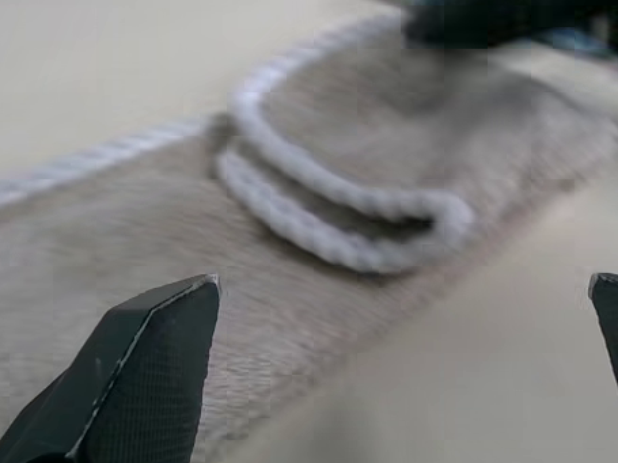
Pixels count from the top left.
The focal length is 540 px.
Depth-wise, of the spot at (x=257, y=200) and the spot at (x=328, y=372), the nearer is the spot at (x=328, y=372).
Measured from the camera, the closer of the spot at (x=510, y=116) and the spot at (x=93, y=446) is the spot at (x=93, y=446).
The estimated depth of the spot at (x=576, y=217) from the camera is 8 inches.
Along the camera's viewing axis, the spot at (x=401, y=140) is 9 inches out.
